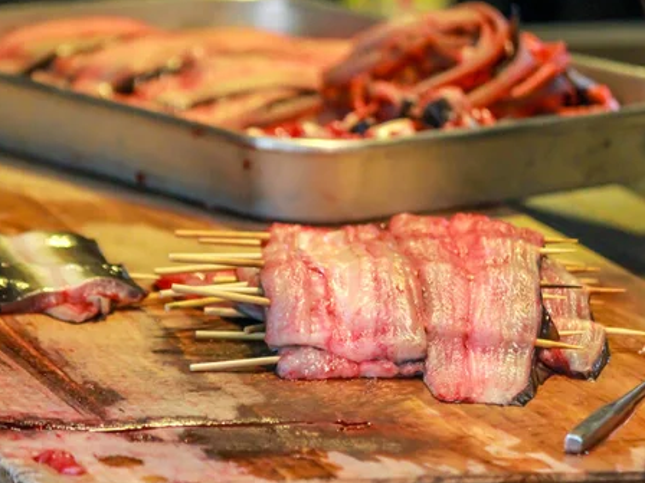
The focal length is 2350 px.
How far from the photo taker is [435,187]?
6513 mm

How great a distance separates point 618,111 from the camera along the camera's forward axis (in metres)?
6.86

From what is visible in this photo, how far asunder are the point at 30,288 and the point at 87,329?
17cm

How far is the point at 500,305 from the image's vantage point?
4.68m

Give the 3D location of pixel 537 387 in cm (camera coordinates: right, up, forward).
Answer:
(42, -28, 458)

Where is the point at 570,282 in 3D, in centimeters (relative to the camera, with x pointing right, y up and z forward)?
(54, -9, 510)

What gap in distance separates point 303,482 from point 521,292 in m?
1.14

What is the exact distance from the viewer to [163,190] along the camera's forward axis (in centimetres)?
678

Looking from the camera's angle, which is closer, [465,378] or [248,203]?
[465,378]

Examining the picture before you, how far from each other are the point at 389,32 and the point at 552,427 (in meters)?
3.56

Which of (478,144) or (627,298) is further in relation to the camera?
(478,144)

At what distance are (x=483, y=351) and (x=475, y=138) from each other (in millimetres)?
1990

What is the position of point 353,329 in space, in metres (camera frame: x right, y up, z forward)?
(0.06, -0.17, 4.63)

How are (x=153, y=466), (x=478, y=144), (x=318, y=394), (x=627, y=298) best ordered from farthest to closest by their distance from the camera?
(x=478, y=144)
(x=627, y=298)
(x=318, y=394)
(x=153, y=466)

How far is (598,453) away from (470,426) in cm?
30

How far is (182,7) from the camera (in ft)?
30.6

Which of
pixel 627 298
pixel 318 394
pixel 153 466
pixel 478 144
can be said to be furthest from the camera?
pixel 478 144

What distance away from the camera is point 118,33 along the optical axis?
8602 millimetres

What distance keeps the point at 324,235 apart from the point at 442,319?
618 millimetres

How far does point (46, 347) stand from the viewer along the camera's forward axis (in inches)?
188

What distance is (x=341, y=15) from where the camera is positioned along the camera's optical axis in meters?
9.05

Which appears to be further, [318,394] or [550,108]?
[550,108]

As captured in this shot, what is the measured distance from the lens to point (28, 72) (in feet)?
26.3
